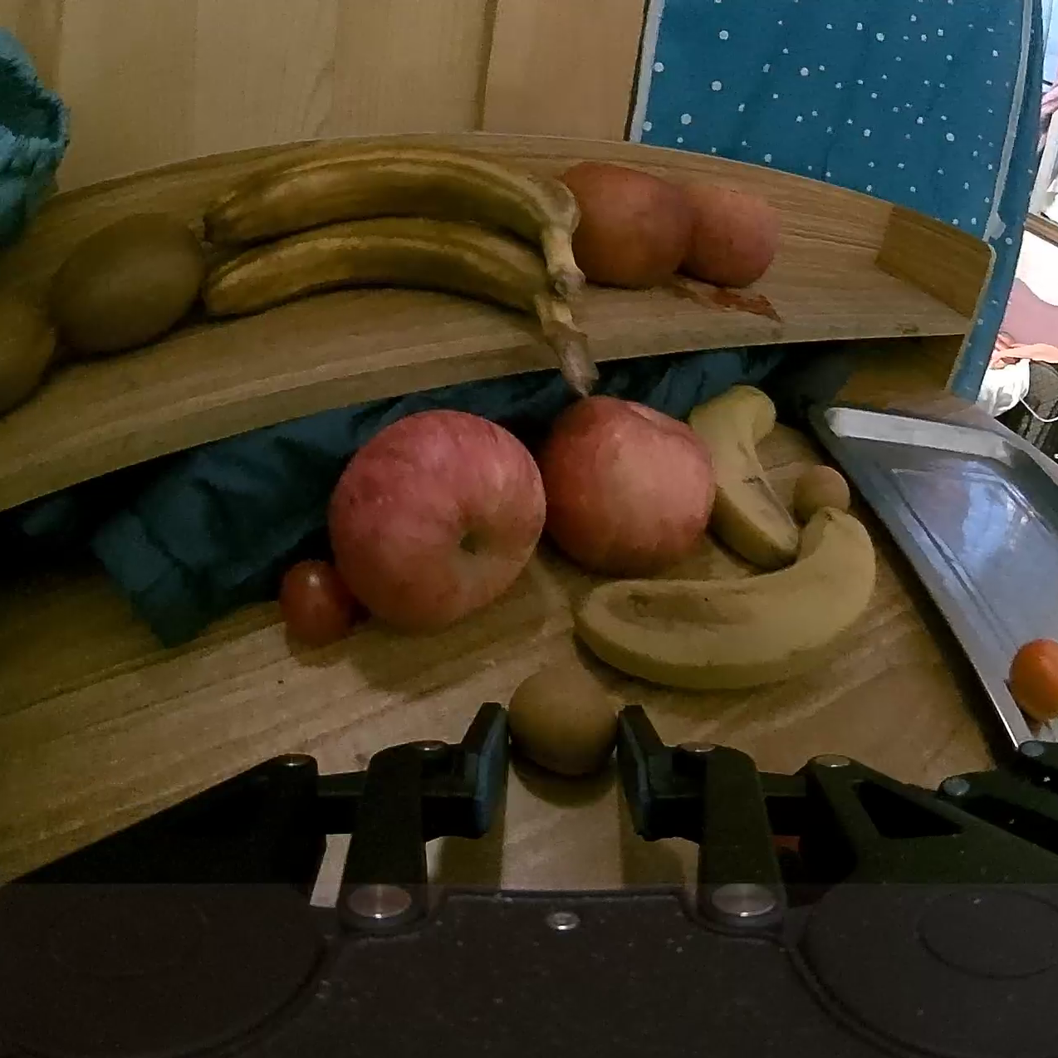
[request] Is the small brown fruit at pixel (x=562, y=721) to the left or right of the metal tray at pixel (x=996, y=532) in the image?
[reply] left
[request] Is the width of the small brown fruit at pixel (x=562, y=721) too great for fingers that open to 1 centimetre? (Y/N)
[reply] Y
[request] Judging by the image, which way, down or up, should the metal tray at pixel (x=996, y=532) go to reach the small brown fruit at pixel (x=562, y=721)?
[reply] down
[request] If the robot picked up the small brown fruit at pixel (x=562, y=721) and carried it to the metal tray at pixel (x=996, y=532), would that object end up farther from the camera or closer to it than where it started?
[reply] farther
